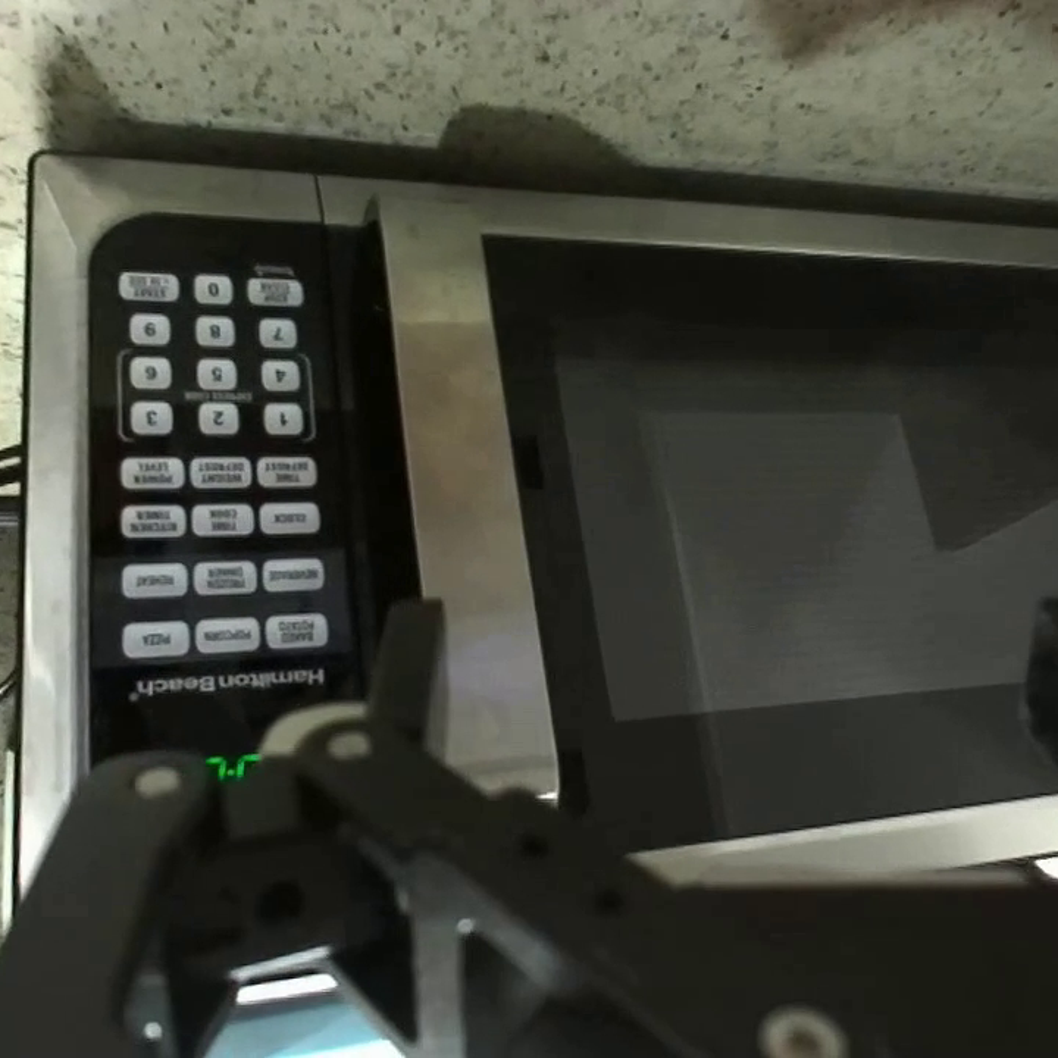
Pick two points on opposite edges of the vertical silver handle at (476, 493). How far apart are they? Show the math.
Actual span ≈ 2.9 cm
Opposite edges: (412, 502), (516, 489)
Span in the image = √((516 − 412)² + (502 − 489)²) = 105 px
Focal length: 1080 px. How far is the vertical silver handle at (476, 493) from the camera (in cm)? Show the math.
Distance = focal length × actual span ÷ span in the image = 1080 × 2.9 ÷ 105 = 29.8 cm
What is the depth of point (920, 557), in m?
0.38
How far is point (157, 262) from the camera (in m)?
0.34
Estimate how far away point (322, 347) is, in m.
0.34
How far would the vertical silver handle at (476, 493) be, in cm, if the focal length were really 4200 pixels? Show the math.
Distance = focal length × actual span ÷ span in the image = 4200 × 2.9 ÷ 105 = 116.0 cm
